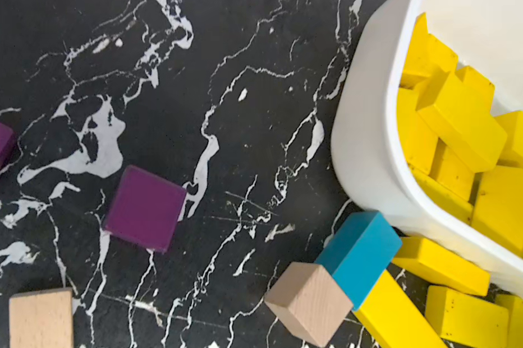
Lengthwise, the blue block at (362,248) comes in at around 46 mm.
